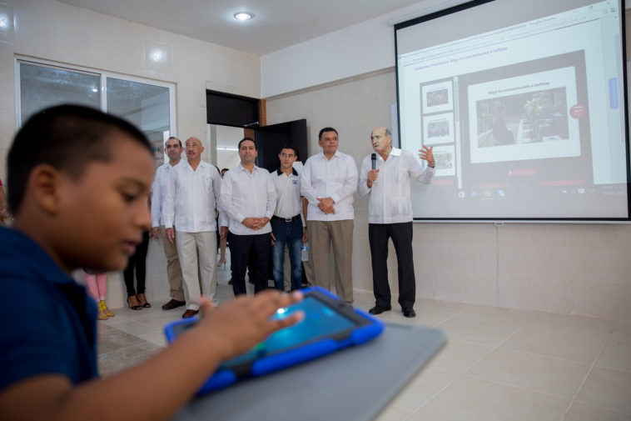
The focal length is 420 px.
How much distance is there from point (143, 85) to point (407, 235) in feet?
10.9

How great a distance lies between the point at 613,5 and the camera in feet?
10.5

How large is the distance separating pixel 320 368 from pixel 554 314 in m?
3.64

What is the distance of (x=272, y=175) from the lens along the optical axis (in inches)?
181

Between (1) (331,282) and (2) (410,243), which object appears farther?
(1) (331,282)

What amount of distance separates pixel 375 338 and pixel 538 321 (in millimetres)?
3239

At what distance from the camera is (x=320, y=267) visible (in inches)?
162

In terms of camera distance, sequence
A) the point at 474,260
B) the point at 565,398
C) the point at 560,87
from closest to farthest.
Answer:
the point at 565,398
the point at 560,87
the point at 474,260

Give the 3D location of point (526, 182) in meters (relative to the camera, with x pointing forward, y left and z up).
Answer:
(3.60, -1.82, 0.24)

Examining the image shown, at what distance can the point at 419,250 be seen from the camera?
14.3 ft

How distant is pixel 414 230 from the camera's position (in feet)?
14.4

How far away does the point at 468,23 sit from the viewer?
3854 millimetres

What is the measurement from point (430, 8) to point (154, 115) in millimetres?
3176

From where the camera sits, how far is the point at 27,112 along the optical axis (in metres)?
3.89

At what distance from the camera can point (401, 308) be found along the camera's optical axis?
3.87 meters

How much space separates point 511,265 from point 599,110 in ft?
4.77

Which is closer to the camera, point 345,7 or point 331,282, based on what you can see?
point 345,7

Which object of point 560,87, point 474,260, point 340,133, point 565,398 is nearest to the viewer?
point 565,398

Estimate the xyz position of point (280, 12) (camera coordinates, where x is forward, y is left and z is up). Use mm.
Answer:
(4434, 367, 2094)

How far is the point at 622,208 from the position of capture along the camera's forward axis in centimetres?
324

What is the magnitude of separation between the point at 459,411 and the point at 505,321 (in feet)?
5.44

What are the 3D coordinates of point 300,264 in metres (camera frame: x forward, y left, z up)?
(4.34, 0.16, -0.56)

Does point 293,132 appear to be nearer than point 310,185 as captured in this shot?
No
